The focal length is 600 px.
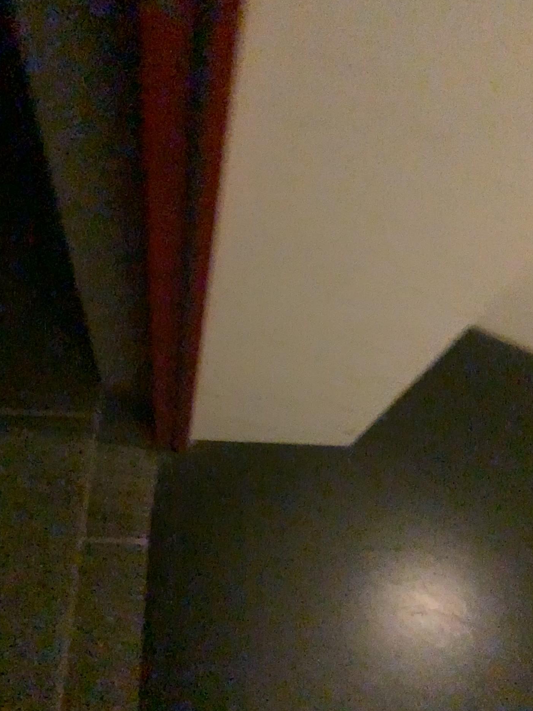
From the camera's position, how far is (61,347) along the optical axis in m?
1.17

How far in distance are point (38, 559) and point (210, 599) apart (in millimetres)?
294

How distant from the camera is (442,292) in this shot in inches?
24.8

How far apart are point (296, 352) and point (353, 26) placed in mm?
465

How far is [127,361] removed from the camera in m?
0.86

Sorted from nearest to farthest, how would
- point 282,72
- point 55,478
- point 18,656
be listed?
point 282,72 < point 18,656 < point 55,478

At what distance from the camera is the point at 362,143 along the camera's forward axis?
1.46 ft

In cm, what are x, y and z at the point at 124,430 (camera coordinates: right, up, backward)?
(-26, -14, -112)

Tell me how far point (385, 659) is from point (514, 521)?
360 millimetres

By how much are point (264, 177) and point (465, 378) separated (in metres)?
0.93

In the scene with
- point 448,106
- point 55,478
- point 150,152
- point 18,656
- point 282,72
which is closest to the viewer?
point 282,72

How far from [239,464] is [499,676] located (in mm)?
574

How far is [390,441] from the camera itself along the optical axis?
118 centimetres

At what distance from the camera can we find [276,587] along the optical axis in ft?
3.43

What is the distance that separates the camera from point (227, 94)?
40 cm

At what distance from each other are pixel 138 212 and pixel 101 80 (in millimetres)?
148

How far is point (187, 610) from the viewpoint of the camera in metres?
1.01

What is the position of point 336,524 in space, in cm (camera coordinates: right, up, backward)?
(13, -31, -111)

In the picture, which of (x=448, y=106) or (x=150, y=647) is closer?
(x=448, y=106)

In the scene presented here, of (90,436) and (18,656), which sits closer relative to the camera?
(18,656)

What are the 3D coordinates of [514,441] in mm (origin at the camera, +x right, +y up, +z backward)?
(504, -175, -1232)

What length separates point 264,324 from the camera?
0.70 meters
